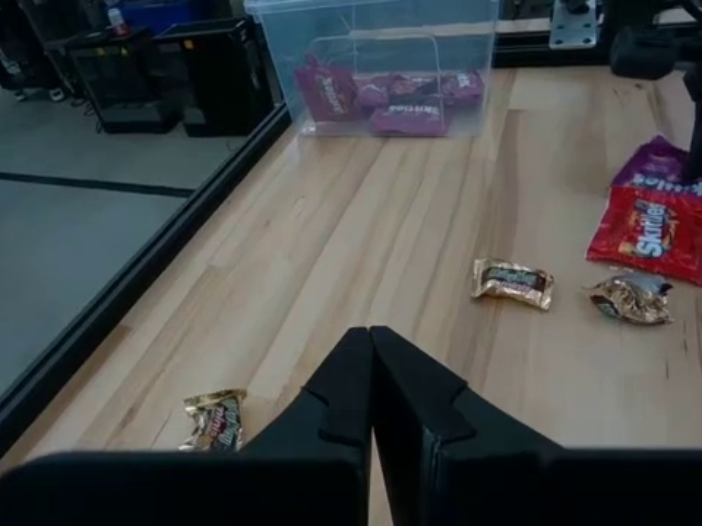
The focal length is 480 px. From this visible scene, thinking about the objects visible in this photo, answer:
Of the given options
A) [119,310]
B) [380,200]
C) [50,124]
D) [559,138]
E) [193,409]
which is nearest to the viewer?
[193,409]

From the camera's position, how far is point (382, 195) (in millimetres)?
441

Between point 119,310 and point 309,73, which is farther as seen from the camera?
point 309,73

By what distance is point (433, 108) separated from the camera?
48.9 cm

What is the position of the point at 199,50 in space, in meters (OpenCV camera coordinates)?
(-0.755, -1.060, 2.311)

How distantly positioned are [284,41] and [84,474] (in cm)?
50.6

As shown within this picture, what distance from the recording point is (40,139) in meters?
2.977

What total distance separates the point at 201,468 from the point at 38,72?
14.243 feet

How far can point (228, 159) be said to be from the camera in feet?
1.649

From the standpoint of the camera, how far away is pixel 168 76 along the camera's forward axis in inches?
102.63

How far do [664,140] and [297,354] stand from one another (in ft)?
1.175

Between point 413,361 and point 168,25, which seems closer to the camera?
point 413,361

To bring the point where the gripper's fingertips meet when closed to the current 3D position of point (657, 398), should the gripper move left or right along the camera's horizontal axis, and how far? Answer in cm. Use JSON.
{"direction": "right", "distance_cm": 16.1}

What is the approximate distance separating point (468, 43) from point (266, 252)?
26.3 centimetres

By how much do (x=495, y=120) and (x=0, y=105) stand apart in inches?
173.45

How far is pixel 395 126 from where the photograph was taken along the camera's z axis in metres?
0.512

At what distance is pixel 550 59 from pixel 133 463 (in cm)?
66.9

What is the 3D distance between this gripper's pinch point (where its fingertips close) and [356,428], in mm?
47

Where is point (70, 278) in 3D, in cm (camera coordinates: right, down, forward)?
(-112.4, 6.2, 182.1)

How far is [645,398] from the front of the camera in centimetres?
26.3

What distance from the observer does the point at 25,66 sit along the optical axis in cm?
337.2

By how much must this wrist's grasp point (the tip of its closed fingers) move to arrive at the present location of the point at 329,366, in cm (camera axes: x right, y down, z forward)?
(-0.7, -0.2, -2.7)

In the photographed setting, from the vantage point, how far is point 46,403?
0.309 m

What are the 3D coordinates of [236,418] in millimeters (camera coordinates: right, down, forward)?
(-66, 90, 268)

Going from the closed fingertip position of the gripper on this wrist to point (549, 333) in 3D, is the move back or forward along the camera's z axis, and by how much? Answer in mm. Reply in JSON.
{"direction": "forward", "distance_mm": 193}

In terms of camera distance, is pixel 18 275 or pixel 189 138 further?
pixel 189 138

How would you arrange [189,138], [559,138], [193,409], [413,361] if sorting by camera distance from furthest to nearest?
[189,138], [559,138], [193,409], [413,361]
